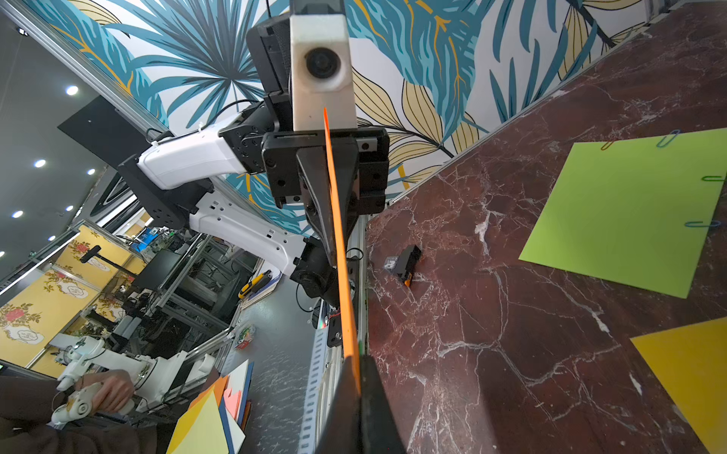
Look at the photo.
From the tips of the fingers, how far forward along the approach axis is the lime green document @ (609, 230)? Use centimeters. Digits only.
21.1
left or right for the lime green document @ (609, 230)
right
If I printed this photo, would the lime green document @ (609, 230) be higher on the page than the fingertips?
yes
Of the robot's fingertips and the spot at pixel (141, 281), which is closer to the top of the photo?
the spot at pixel (141, 281)
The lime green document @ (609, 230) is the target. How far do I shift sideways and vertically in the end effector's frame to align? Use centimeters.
30.2 to the right; 5.7 down
